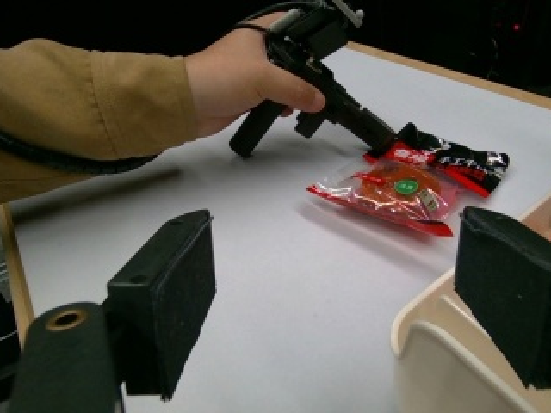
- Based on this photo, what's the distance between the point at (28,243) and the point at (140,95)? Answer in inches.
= 6.0
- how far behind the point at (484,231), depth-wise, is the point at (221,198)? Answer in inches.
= 9.7
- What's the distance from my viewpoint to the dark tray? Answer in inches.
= not visible
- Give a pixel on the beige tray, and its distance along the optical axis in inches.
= (438,343), 4.4 in
